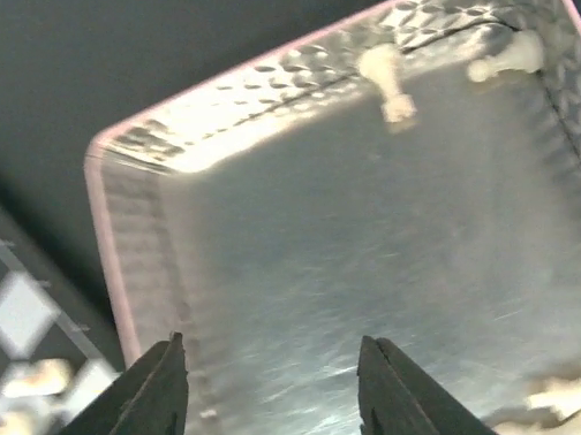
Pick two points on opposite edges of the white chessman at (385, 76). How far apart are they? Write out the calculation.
Actual span ≈ 3.1 cm
Opposite edges: (372, 49), (408, 119)
Span in the image = sqrt((408 - 372)^2 + (119 - 49)^2) = 79 px
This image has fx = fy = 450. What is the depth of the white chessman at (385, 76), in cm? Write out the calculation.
Depth = focal length * actual span / span in the image = 450 * 3.1 / 79 = 17.7 cm
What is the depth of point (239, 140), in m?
0.209
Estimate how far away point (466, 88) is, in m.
0.180
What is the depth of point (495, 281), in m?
0.170
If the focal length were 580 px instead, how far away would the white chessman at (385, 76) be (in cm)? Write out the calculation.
Depth = focal length * actual span / span in the image = 580 * 3.1 / 79 = 22.8 cm
